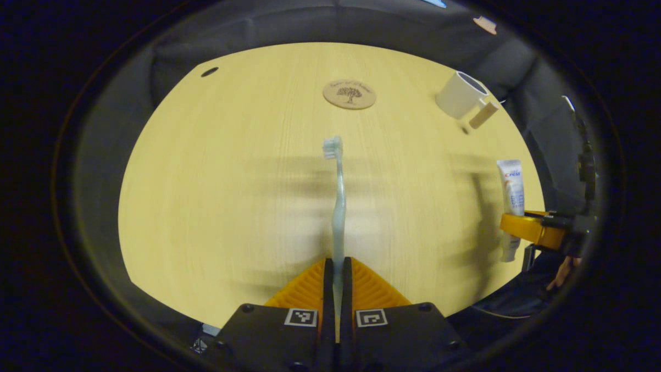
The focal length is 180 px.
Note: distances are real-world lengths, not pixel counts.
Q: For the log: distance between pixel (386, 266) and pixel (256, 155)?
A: Around 24.5 centimetres
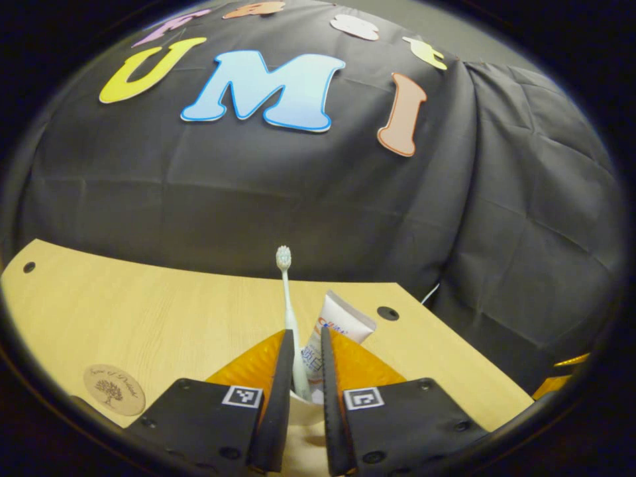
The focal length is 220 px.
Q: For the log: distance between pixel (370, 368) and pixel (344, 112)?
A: Around 60.9 centimetres
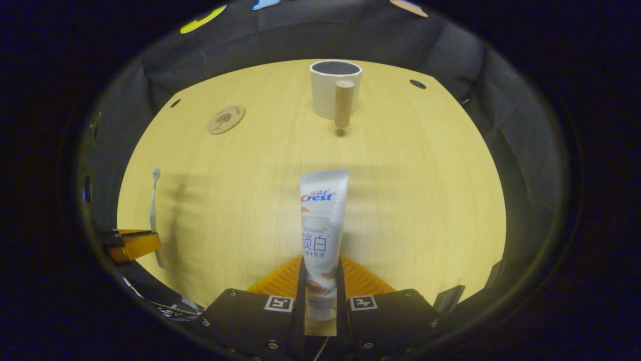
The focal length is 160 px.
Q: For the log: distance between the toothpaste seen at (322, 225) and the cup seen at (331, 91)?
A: Around 21.6 centimetres
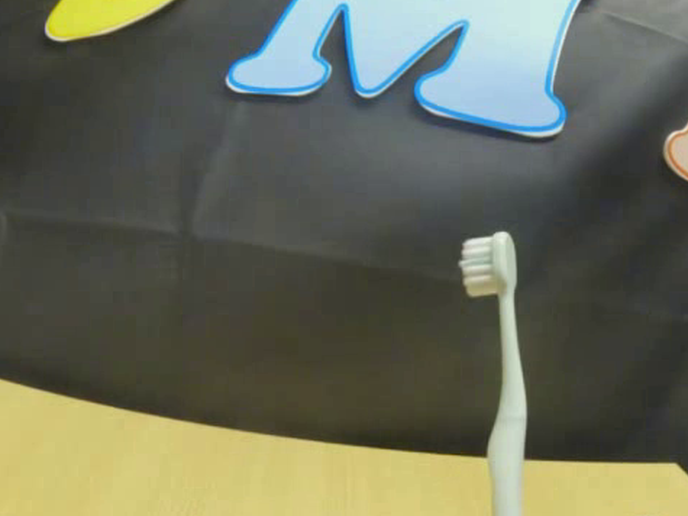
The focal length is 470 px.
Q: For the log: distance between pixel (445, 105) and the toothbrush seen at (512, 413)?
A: Around 44.1 centimetres
